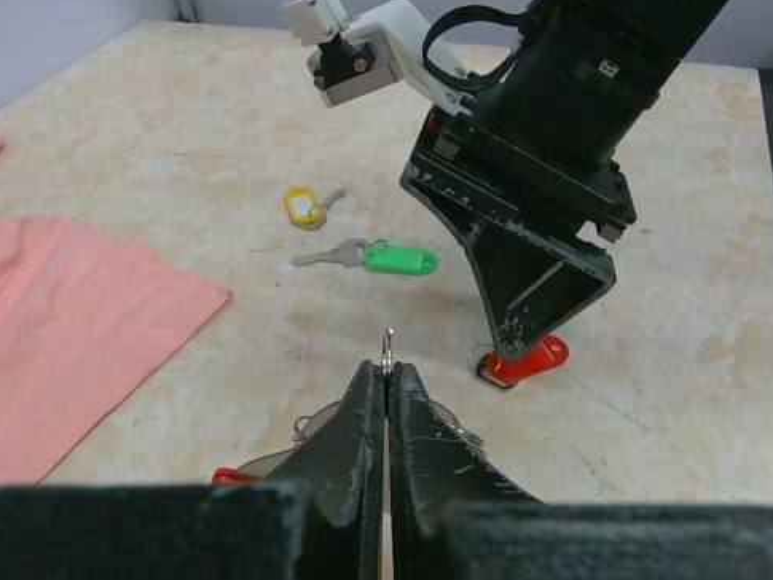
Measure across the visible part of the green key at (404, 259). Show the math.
Physical span ≈ 4.8 cm
Opposite edges: (364, 255), (437, 263)
Span in the image = √((437 − 364)² + (263 − 255)²) = 73 px
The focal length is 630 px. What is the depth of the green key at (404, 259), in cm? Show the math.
Depth = focal length × physical span / span in the image = 630 × 4.8 / 73 = 41.4 cm
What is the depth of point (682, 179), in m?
0.463
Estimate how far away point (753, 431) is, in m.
0.306
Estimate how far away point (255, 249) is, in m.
0.433
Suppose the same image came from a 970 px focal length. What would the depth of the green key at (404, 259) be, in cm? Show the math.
Depth = focal length × physical span / span in the image = 970 × 4.8 / 73 = 63.8 cm
